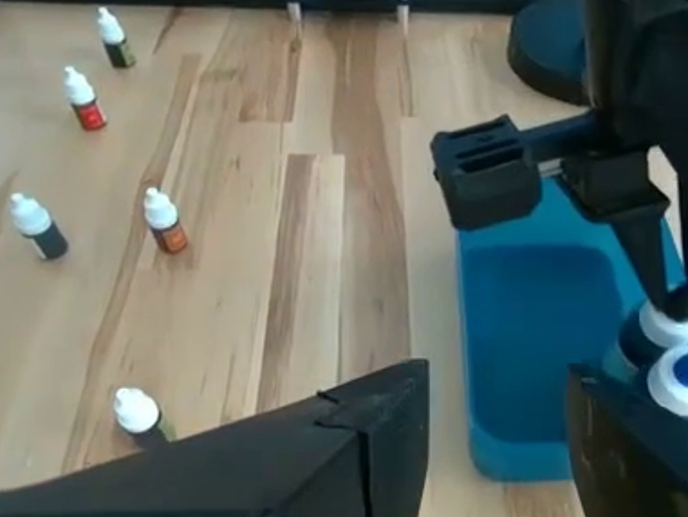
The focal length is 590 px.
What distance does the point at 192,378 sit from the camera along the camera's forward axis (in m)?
0.348

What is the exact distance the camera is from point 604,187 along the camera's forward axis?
20.4 centimetres

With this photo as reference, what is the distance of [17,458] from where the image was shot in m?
0.326

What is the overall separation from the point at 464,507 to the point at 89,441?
0.199 meters

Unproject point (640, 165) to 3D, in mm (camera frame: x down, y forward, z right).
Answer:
(-34, 200, 107)

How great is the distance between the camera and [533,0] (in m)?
0.591

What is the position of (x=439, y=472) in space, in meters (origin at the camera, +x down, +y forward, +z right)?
(0.113, 0.300, 0.050)

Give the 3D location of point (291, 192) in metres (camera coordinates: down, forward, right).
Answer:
(-0.048, 0.445, -0.036)

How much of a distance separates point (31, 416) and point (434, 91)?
381 mm

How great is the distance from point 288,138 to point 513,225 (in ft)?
0.635

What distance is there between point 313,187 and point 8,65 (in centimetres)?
30.4

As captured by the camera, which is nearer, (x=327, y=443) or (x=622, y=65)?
(x=327, y=443)

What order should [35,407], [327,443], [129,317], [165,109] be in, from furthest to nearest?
[165,109], [129,317], [35,407], [327,443]

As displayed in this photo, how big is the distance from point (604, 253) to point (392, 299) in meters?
0.152

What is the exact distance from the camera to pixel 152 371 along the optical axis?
354mm

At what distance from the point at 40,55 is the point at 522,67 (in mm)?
423

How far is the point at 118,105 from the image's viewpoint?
0.521 m

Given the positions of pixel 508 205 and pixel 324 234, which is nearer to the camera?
pixel 508 205

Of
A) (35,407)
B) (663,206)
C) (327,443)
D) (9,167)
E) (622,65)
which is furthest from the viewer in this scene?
(9,167)

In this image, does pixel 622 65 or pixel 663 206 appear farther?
pixel 663 206

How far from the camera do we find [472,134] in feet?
0.679

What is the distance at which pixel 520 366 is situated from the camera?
33.5 centimetres

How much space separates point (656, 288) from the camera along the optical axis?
235 millimetres
